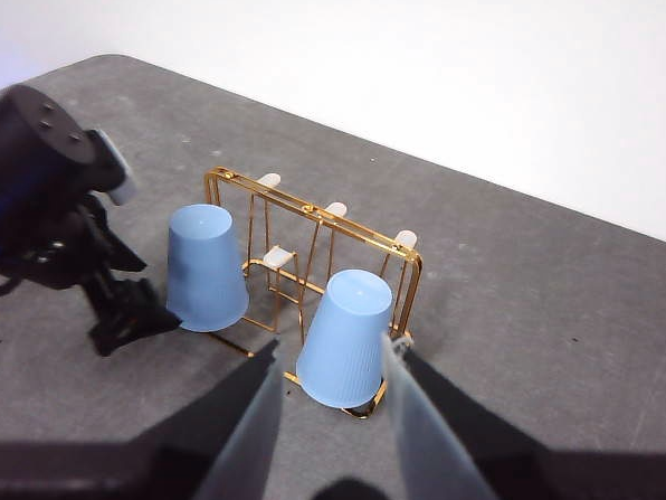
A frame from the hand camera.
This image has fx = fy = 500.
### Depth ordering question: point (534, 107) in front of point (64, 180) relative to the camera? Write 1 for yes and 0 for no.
0

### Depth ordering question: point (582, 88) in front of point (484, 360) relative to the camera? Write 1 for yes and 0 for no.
0

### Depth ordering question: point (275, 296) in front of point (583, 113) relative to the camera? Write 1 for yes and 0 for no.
1

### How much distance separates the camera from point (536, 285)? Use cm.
64.9 cm.

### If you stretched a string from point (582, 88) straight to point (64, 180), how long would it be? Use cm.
64.9 cm.

